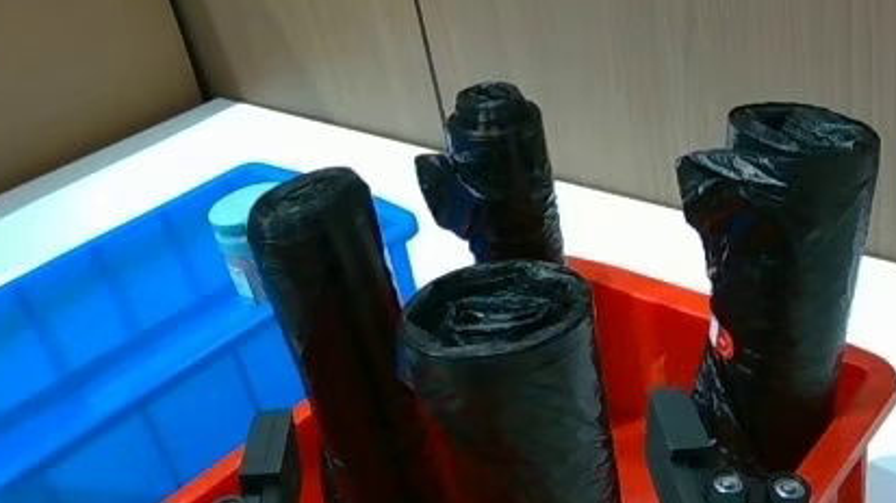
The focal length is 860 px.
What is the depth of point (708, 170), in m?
0.27
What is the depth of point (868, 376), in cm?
29.0
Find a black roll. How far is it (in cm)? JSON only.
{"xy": [502, 363], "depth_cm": 19.0}
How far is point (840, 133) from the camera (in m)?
0.25
